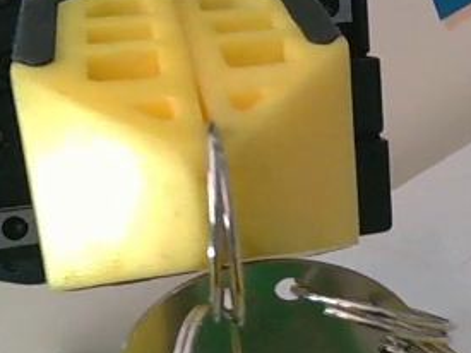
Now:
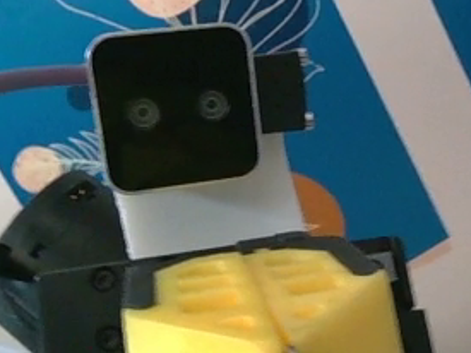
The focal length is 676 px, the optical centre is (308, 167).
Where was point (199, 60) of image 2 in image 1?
moved
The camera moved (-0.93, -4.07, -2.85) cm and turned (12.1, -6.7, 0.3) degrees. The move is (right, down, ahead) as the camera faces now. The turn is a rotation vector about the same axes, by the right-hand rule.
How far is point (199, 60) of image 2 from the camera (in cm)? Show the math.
Match in image 1: it moved, so can't triangulate
Depth ~ 17.6 cm
